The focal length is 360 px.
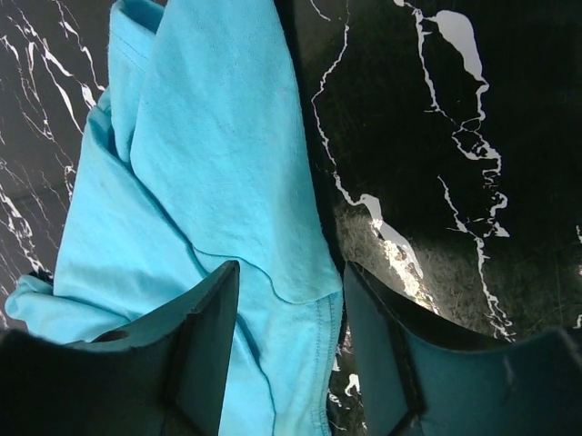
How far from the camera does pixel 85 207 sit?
0.870 ft

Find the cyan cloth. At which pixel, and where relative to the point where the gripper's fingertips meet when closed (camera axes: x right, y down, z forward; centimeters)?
[228,163], offset (-3.2, -4.9, 3.2)

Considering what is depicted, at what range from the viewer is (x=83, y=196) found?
0.260 meters

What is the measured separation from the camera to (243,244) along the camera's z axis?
0.662ft

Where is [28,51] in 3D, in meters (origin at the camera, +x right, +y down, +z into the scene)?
(-0.189, -0.121, 0.250)

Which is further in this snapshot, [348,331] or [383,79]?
[348,331]

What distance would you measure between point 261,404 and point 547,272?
0.207 metres

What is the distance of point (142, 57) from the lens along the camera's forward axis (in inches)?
6.49

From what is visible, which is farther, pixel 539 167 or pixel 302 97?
pixel 302 97

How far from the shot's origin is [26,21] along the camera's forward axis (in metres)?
0.238

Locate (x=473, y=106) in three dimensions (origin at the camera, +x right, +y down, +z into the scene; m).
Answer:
(0.063, -0.041, 0.124)

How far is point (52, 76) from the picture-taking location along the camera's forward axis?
0.247 meters

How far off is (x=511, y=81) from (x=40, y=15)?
27.6cm

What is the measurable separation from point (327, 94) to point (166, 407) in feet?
0.419

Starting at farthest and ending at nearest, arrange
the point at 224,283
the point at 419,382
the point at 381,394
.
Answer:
the point at 224,283 → the point at 381,394 → the point at 419,382

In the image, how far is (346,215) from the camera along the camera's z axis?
16.7 centimetres

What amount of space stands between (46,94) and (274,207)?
0.693ft

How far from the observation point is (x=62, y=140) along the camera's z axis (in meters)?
0.271
